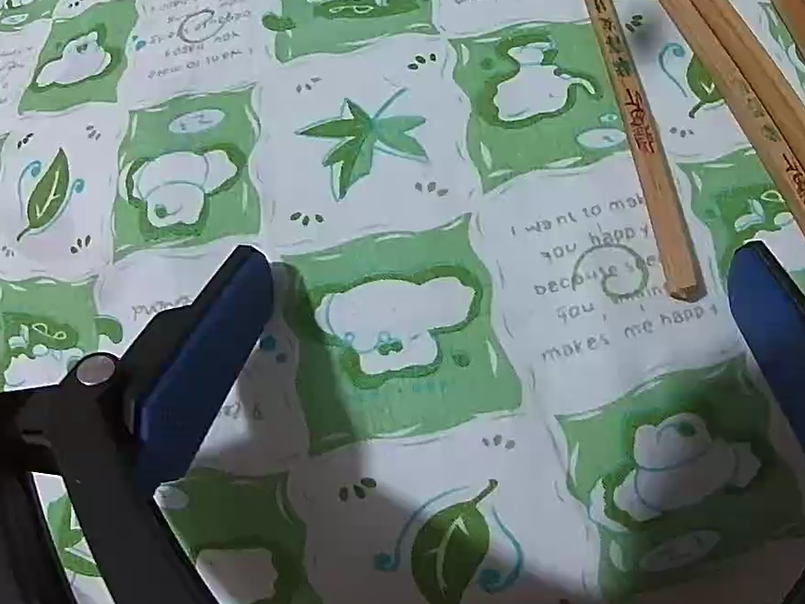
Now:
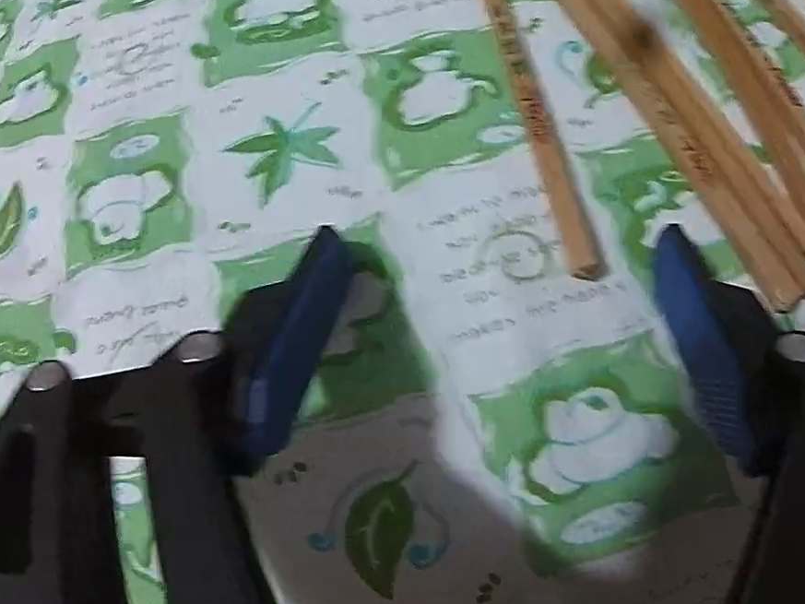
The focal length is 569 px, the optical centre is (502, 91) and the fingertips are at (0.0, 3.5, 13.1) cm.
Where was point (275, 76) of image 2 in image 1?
[356, 55]
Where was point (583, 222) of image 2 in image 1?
[683, 239]
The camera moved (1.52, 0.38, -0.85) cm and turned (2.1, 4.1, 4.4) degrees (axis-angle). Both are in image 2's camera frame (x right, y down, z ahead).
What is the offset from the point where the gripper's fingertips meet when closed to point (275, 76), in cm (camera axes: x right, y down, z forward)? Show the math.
In image 1: (356, 55)
Lens distortion: too large to triangulate
Estimated depth: about 15.2 cm
Right of the camera: about -6.4 cm
Down from the camera: about -0.4 cm
Offset = (right, down, depth) - fingertips = (-6.4, -0.4, 15.2) - (0.0, 3.5, 13.1) = (-6.4, -3.9, 2.1) cm
Between the fingers? no
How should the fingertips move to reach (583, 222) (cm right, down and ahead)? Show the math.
In image 1: (683, 239)
Lens distortion: too large to triangulate
Estimated depth: about 12.8 cm
Right of the camera = (x - centre x) * depth / focal length = (583 - 502) * 12.8 / 569 = 1.8 cm
Down from the camera = (y - centre y) * depth / focal length = (222 - 91) * 12.8 / 569 = 2.9 cm
Offset = (right, down, depth) - fingertips = (1.8, 2.9, 12.8) - (0.0, 3.5, 13.1) = (1.8, -0.6, -0.3) cm
Between the fingers? yes
